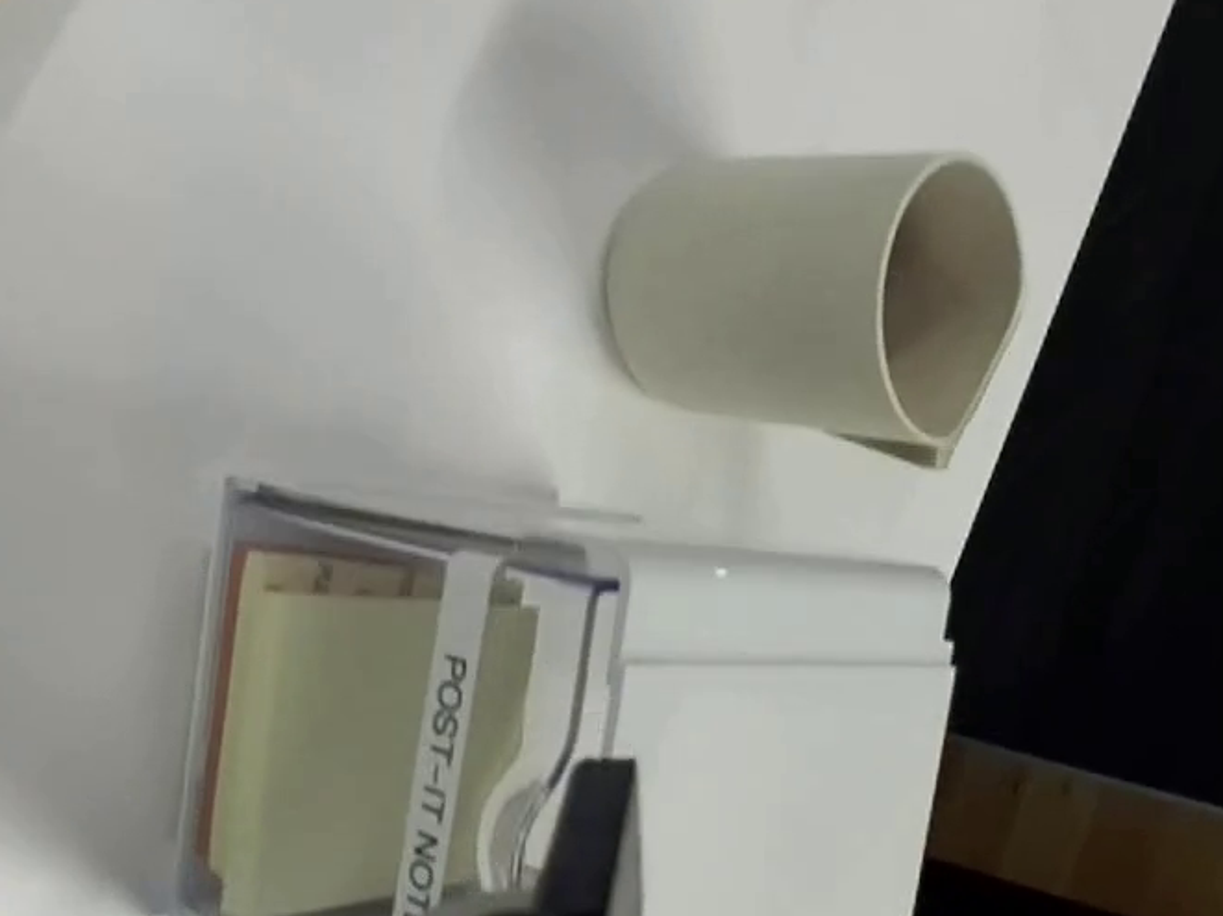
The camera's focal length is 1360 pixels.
Q: If you measured the cup with a tape, what would you get along its longest side?
A: about 122 millimetres
Q: Would you mind estimating how wide the cup is?
A: about 74 millimetres
